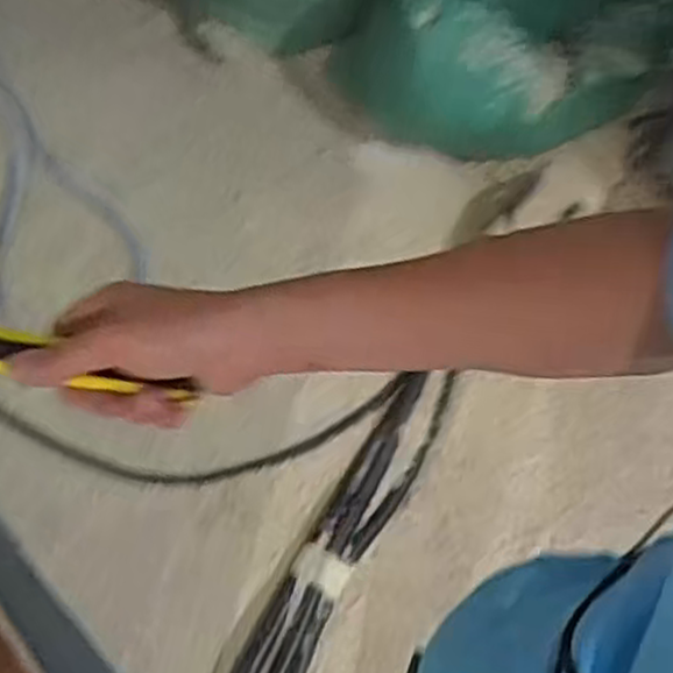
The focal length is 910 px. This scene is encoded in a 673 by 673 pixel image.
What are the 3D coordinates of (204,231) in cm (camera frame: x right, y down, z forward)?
(-26.0, -20.7, 177.4)

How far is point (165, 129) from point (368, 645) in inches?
48.19

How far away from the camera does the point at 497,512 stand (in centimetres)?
159.0

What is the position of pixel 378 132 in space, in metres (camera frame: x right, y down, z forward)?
(0.095, -0.463, 2.062)

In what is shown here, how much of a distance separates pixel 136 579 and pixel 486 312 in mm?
1081

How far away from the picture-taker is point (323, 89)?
6.556ft

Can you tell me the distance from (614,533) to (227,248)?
2.895 feet

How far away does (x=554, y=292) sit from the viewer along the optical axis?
477mm

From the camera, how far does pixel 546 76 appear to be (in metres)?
1.765

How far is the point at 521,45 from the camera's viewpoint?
1.797 m

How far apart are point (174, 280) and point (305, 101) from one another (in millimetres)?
529

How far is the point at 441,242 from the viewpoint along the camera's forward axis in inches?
76.00

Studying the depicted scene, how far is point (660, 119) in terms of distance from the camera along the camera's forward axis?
1.831m

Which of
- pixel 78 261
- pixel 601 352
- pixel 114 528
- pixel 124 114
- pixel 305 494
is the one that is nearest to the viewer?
pixel 601 352

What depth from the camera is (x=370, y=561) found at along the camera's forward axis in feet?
4.881

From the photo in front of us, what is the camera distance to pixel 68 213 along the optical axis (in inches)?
71.04

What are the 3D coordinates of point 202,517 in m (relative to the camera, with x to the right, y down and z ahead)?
(-0.218, 0.293, 1.474)

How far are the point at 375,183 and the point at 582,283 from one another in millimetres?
1424

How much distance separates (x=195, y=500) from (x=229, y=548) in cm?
10.0

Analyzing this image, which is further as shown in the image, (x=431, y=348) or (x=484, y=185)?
(x=484, y=185)

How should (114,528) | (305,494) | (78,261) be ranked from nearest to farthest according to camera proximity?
(114,528), (305,494), (78,261)

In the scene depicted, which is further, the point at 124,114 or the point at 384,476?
the point at 124,114
